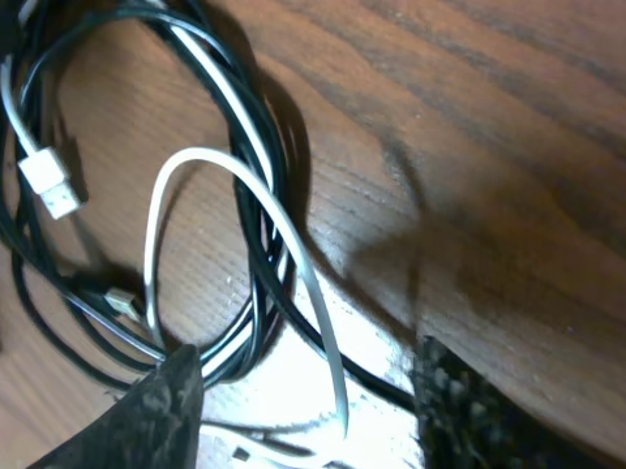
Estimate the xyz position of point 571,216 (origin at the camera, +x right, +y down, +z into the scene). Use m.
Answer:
(0.062, -0.004, 0.102)

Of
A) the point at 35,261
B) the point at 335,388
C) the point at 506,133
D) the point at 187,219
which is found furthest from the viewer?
the point at 35,261

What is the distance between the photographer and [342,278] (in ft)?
0.418

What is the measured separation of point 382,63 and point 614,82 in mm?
54

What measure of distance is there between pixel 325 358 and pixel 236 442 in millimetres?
51

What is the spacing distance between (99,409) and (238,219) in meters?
0.112

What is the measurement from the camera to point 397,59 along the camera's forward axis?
115 millimetres

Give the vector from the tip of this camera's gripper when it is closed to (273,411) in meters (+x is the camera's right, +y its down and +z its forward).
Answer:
(-0.010, 0.025, 0.047)

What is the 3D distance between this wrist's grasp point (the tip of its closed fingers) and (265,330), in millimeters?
41

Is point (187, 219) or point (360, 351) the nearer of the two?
point (360, 351)

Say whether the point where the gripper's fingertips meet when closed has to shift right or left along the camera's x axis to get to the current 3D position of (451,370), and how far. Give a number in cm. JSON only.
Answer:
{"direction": "right", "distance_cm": 3.0}

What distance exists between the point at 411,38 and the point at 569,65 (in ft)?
0.125

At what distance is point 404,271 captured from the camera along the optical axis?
120 millimetres

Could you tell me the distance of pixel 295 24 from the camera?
0.125 meters

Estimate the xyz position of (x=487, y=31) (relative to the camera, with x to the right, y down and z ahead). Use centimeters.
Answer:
(4.3, -5.0, 10.5)

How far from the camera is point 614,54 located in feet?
0.314

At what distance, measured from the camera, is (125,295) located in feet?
0.529

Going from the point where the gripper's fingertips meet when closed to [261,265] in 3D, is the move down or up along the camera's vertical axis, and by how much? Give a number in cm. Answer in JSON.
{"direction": "up", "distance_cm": 2.5}

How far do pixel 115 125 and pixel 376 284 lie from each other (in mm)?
115

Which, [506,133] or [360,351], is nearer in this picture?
[506,133]

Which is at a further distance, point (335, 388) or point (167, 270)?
point (167, 270)

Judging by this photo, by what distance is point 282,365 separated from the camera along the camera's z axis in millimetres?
139

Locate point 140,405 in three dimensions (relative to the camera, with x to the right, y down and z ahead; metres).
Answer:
(-0.028, 0.028, 0.068)

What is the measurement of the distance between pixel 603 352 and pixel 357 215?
6.9cm

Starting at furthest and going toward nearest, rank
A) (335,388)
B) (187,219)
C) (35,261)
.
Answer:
(35,261) → (187,219) → (335,388)

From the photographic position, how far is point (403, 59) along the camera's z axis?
11.4 centimetres

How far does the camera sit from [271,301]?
13.2 centimetres
